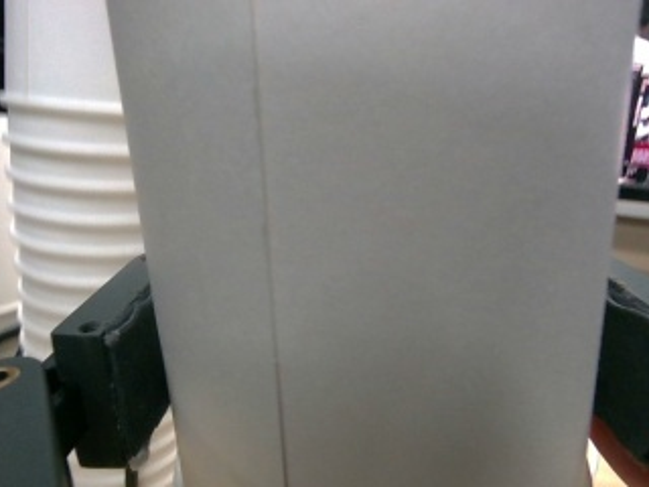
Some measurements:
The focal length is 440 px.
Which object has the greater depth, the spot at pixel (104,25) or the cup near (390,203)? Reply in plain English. Of the two, the spot at pixel (104,25) and the cup near (390,203), the farther is the spot at pixel (104,25).
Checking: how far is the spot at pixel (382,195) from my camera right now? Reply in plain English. Looking through the camera, the spot at pixel (382,195) is about 4.8cm away.
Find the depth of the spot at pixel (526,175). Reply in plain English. In this image, the depth of the spot at pixel (526,175) is roughly 4.8cm.
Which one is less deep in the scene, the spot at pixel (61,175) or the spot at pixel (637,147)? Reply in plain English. Measured from the camera, the closer of the spot at pixel (61,175) and the spot at pixel (637,147) is the spot at pixel (61,175).
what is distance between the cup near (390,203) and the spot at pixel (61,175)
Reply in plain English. Taking depth into account, the cup near (390,203) and the spot at pixel (61,175) are 18.0cm apart.
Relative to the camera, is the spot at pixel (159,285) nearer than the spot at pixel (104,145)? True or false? True
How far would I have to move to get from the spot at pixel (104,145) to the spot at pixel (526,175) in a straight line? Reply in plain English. Between the spot at pixel (104,145) and the spot at pixel (526,175), the distance is 17.9cm.
